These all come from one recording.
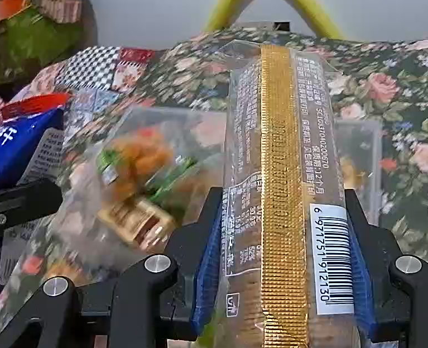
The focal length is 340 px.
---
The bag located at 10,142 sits 0.144 m from the camera.
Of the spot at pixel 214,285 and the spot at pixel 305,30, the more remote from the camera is the spot at pixel 305,30.
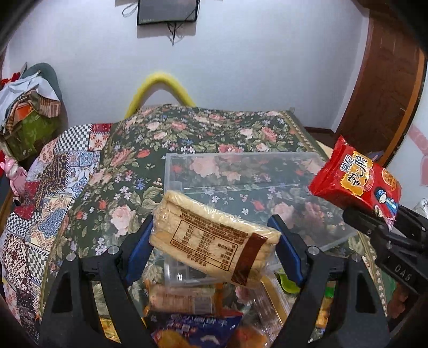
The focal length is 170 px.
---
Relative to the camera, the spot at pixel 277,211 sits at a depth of 0.249 m.
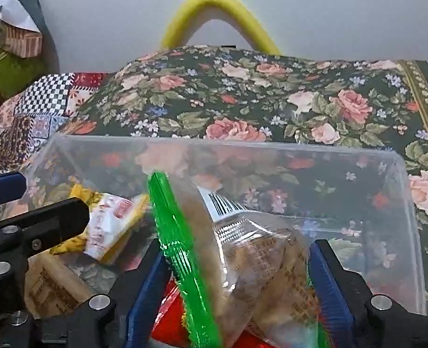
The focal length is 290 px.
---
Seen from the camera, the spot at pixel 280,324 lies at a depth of 0.121 m.
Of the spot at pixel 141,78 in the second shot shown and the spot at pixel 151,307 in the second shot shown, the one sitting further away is the spot at pixel 141,78 in the second shot shown.
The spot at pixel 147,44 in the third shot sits 1.241 m from the camera.
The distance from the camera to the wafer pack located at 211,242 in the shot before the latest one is 0.081 m.
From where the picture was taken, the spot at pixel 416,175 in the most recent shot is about 0.228 m away.
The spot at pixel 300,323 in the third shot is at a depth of 0.120 m.
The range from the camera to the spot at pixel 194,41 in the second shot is 0.866 m.
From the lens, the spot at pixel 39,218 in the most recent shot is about 0.106 m away.
